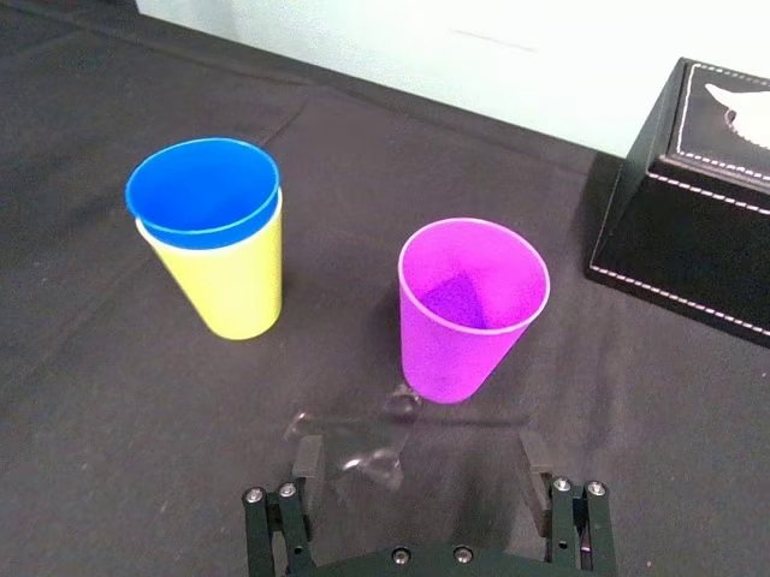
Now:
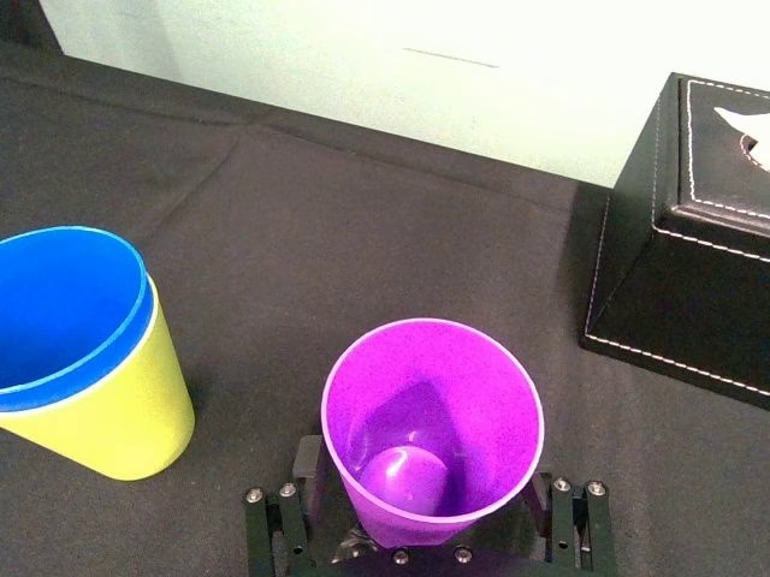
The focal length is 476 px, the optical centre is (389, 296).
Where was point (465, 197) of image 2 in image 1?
[499, 157]
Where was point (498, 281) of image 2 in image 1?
[522, 224]
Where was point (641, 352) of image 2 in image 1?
[633, 282]
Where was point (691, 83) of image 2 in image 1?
[695, 67]
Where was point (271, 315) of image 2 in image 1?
[338, 235]
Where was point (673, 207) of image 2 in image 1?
[661, 155]
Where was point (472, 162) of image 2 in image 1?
[507, 129]
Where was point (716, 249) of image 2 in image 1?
[692, 191]
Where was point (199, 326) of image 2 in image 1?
hidden
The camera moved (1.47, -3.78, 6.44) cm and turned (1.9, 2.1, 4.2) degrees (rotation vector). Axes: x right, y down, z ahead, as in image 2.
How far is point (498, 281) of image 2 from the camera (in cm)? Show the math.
Same point in image 1: (522, 224)
Lens distortion: small
With the camera's turn undone = (522, 224) rotated by (-1.9, -2.1, -4.2) degrees = (498, 232)
Parallax in y = 232 - 281 = -49 px
Pixels from centre = 232 - 296 = -64 px
Depth = (focal length * move down - pixels from centre * move ahead) / parallax = (476 * (-3.78) - (-64) * 6.44) / (-49) = (-1799.28 - (-412.16)) / (-49) = -1387.12 / (-49) = 28.3 cm
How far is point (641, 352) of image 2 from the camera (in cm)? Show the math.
Same point in image 1: (633, 282)
Lens distortion: small
With the camera's turn undone = (633, 282) rotated by (-1.9, -2.1, -4.2) degrees = (610, 281)
Parallax in y = 281 - 352 = -71 px
Pixels from centre = 281 - 296 = -15 px
Depth = (focal length * move down - pixels from centre * move ahead) / parallax = (476 * (-3.78) - (-15) * 6.44) / (-71) = (-1799.28 - (-96.6)) / (-71) = -1702.68 / (-71) = 24.0 cm
